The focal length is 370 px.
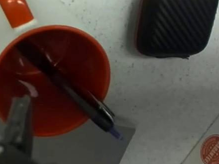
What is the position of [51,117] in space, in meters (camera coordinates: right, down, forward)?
(-0.043, 0.026, 0.267)

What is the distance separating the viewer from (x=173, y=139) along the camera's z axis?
437mm

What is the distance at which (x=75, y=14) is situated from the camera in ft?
1.066

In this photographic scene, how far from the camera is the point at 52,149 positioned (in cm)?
36.1

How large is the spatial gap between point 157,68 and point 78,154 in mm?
119

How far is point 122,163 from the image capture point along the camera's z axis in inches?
16.90

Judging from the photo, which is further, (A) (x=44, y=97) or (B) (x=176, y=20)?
(B) (x=176, y=20)

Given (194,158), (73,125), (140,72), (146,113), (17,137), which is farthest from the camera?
(194,158)

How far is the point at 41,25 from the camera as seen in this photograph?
0.222 meters

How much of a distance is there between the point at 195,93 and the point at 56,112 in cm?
19.6

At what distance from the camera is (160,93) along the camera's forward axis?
1.309ft

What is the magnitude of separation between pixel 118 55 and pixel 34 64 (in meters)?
0.111

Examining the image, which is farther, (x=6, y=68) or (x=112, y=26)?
(x=112, y=26)

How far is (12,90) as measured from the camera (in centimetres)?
27.5

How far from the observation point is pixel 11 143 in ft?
0.398

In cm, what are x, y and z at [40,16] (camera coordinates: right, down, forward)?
(-4.6, -4.4, 23.9)

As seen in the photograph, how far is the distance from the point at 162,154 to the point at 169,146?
1.3 centimetres
